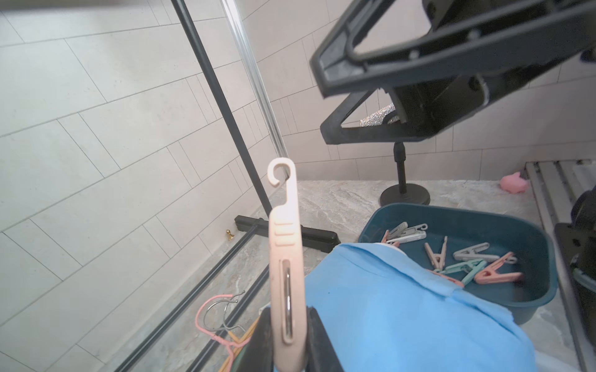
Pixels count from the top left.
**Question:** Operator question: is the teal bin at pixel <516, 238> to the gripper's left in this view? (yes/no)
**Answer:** No

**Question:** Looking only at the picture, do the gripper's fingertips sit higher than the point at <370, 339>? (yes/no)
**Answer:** Yes.

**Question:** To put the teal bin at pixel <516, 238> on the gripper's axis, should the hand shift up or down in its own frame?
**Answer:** For pointing at the teal bin at pixel <516, 238>, the required vertical shift in gripper coordinates is down.

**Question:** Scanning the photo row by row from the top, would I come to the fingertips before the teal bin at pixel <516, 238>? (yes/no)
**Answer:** No.

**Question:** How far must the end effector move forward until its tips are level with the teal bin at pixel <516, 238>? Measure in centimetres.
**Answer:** The teal bin at pixel <516, 238> is 20.3 centimetres ahead.

